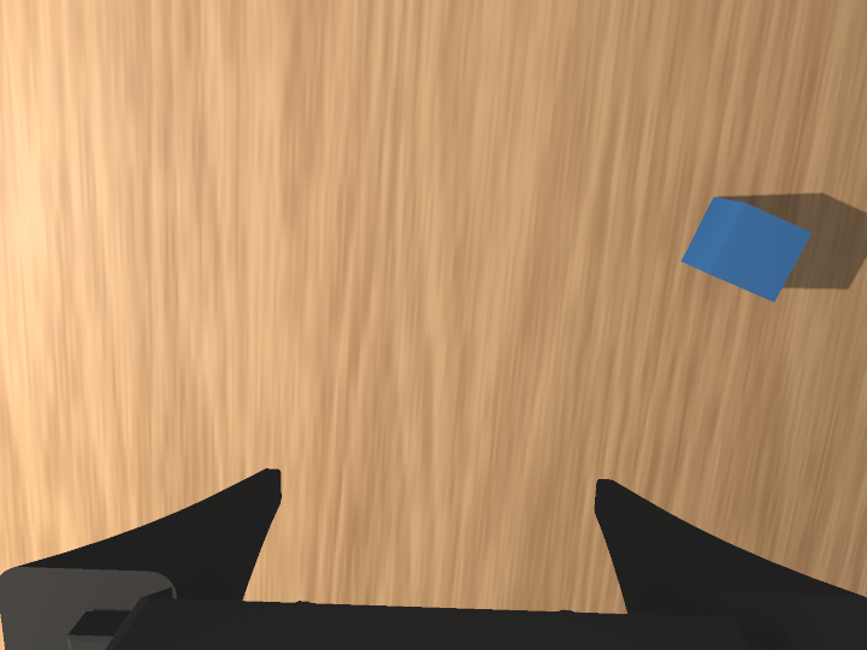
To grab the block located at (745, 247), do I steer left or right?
Right
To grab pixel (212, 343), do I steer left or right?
Left
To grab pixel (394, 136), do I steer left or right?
Left
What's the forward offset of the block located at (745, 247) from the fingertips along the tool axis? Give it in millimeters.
145mm
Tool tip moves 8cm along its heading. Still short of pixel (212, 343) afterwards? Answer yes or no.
Yes
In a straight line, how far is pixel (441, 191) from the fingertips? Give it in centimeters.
17.9cm
